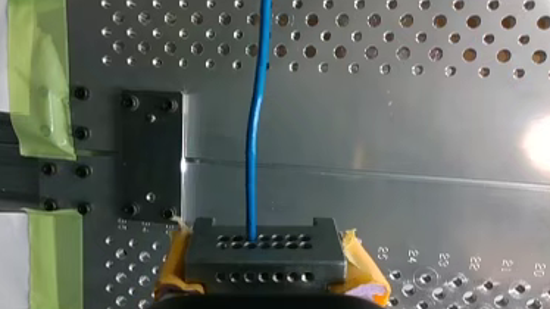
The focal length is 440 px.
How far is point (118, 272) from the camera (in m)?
0.359
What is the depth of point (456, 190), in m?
0.295
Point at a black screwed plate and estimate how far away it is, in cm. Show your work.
Position in the image: (150, 153)
Edges: (149, 91), (149, 219)
Size in pixels = 219 - 91 = 128 px
Physical size: about 9.6 cm
Depth = focal length * physical size / size in pixels = 440 * 9.6 / 128 = 33.0 cm
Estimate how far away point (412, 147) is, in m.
0.296
